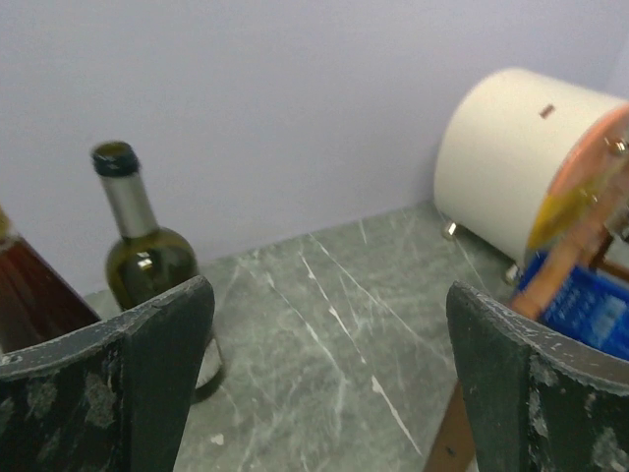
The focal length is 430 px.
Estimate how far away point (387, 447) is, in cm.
43.0
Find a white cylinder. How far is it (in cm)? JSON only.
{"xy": [533, 123], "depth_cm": 49.9}
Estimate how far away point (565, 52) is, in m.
0.710
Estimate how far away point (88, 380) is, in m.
0.077
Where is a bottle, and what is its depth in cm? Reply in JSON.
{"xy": [38, 310], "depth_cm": 29.0}
